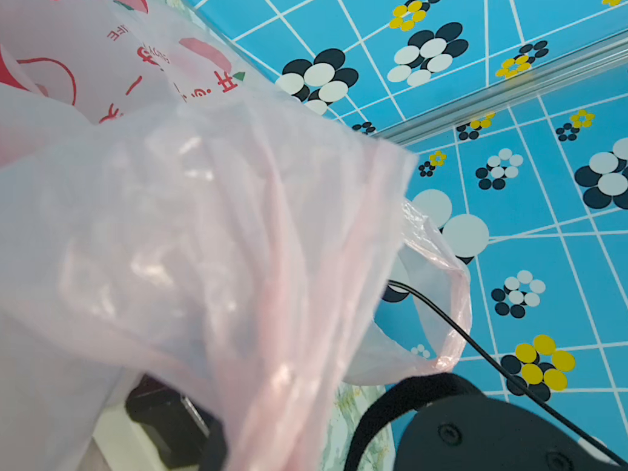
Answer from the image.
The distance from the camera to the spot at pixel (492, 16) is 68 cm.
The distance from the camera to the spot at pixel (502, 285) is 79 cm.
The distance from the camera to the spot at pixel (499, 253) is 80 cm.
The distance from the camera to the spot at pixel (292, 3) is 58 cm.
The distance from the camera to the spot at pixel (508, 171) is 82 cm.
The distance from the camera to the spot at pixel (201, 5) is 55 cm.
